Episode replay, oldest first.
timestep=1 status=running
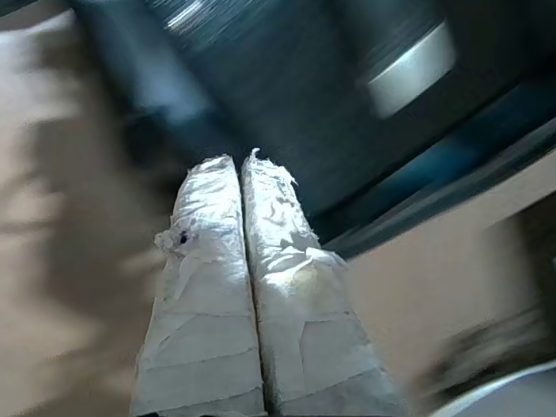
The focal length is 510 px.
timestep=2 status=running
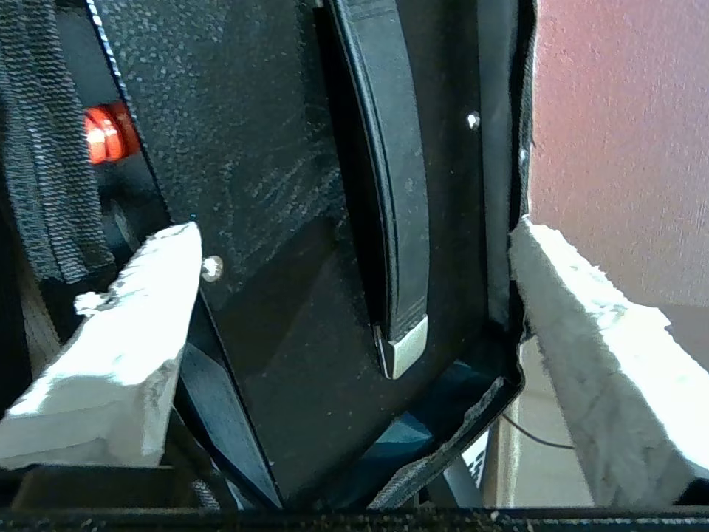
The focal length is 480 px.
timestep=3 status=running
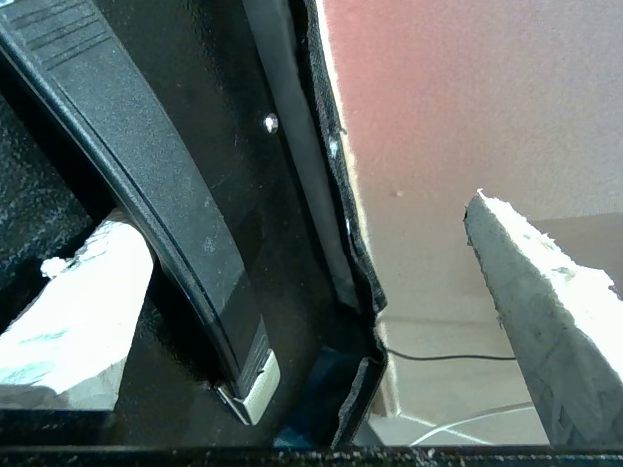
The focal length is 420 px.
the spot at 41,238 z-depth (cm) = 10.3
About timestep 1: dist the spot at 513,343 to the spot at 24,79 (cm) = 60.1
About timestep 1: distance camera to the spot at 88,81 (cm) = 34.5
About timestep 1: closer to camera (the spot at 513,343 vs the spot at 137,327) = spot at 137,327
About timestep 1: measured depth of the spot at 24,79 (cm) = 32.7
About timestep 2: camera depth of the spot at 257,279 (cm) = 17.8
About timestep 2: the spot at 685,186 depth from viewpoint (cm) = 38.7
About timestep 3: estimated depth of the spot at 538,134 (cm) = 36.4
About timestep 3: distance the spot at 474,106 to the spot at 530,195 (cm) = 9.9
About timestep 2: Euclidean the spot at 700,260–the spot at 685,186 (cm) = 6.2
